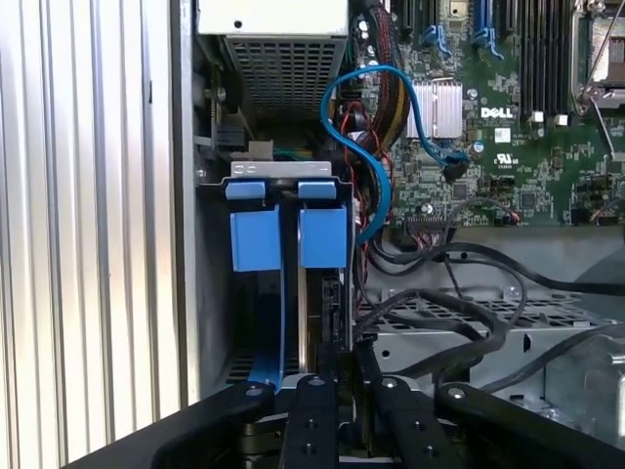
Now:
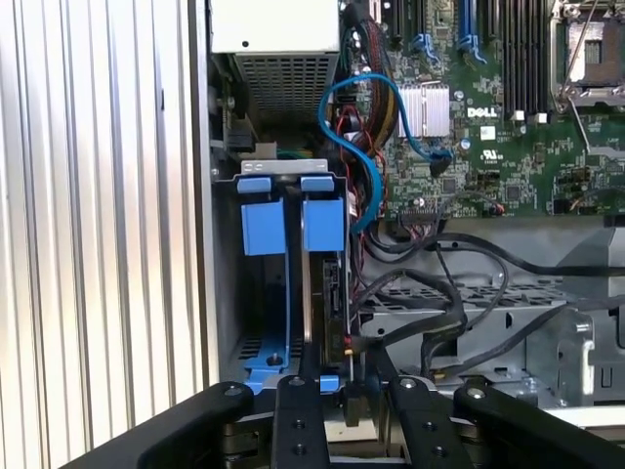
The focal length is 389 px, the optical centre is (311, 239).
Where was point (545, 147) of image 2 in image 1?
[564, 151]
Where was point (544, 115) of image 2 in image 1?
[564, 117]
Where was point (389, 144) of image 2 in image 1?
[396, 145]
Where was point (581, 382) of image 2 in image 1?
[617, 423]
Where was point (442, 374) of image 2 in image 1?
hidden
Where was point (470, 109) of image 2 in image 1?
[484, 109]
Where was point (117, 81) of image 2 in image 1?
[101, 70]
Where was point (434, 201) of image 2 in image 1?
[443, 208]
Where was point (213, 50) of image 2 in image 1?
[200, 31]
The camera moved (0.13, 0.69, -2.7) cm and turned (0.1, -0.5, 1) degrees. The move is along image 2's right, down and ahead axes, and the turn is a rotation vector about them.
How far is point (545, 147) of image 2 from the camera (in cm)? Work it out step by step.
In image 1: (564, 151)
Lens distortion: small
Corrected for the turn = (564, 151) rotated by (-0.1, 0.5, -1) degrees = (567, 147)
Disparity in x = 567 - 545 = 22 px
Pixels from centre = 567 - 311 = 256 px
Depth = (focal length · move right - pixels from centre · move ahead) / disparity = (389 · 0.13 - 256 · (-2.7)) / 22 = (50.57 - (-691.2)) / 22 = 741.77 / 22 = 33.7 cm
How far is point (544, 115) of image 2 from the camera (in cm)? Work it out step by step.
In image 1: (564, 117)
Lens distortion: small
Corrected for the turn = (564, 117) rotated by (-0.1, 0.5, -1) degrees = (567, 113)
Disparity in x = 567 - 544 = 23 px
Pixels from centre = 567 - 311 = 256 px
Depth = (focal length · move right - pixels from centre · move ahead) / disparity = (389 · 0.13 - 256 · (-2.7)) / 23 = (50.57 - (-691.2)) / 23 = 741.77 / 23 = 32.3 cm
